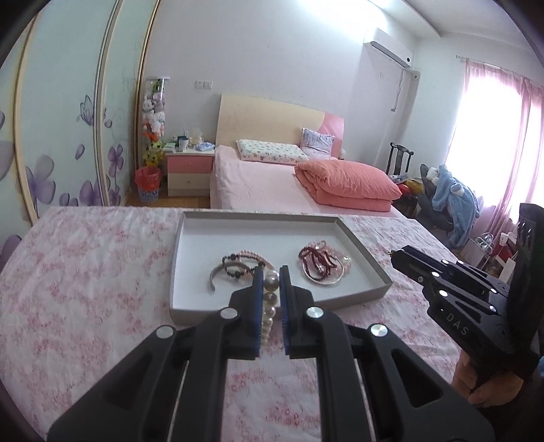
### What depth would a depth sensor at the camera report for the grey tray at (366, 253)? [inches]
14.2 inches

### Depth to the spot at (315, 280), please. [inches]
12.4 inches

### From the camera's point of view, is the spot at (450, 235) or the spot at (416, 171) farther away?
The spot at (416, 171)

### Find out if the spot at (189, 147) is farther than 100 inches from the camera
No

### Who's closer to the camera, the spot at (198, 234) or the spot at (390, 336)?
The spot at (390, 336)

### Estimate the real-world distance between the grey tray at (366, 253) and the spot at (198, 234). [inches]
12.2 inches

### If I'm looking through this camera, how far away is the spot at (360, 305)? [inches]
11.2 inches

